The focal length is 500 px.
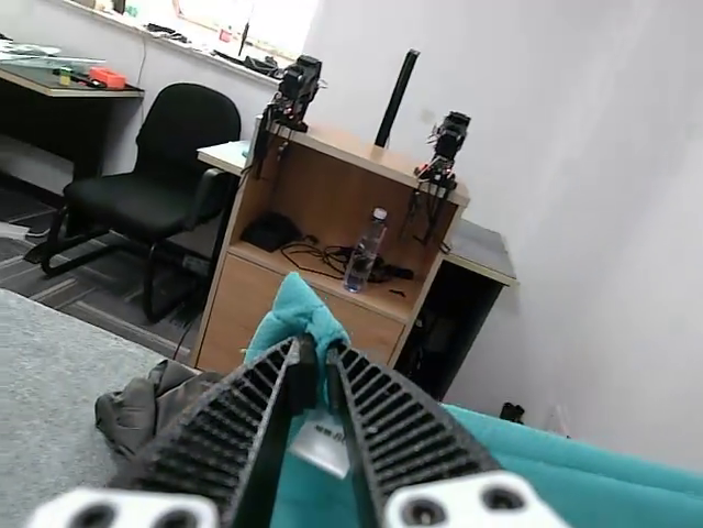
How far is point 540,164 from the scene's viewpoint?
56.04 inches

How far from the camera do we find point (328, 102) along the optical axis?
155.7 cm

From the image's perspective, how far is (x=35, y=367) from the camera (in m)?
0.640

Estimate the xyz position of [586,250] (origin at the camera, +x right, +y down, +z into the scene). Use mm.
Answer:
(670, -27, 1363)

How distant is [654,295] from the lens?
109.7 centimetres

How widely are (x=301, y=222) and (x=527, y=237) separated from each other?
0.661 m

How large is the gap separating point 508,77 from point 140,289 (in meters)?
1.540

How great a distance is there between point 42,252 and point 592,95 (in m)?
2.030

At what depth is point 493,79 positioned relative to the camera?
1.405m

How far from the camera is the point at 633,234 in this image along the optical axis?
48.73 inches

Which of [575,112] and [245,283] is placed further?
[575,112]

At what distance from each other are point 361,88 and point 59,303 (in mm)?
1292

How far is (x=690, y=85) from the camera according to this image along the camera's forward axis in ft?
3.702

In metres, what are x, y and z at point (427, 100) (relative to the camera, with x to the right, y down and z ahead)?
(0.261, -0.468, 1.473)

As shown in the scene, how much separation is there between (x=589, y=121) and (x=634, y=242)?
354mm

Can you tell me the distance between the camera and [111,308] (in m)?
1.843

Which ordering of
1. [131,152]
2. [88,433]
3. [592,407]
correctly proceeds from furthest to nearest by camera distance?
[131,152] → [592,407] → [88,433]

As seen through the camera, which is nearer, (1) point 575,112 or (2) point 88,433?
(2) point 88,433

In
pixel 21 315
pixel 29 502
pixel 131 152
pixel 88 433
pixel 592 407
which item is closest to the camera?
pixel 29 502

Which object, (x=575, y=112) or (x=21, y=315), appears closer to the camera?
(x=21, y=315)

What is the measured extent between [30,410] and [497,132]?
4.276 ft

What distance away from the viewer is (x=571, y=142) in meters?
1.380

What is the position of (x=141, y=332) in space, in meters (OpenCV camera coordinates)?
(-0.697, 0.256, 1.770)
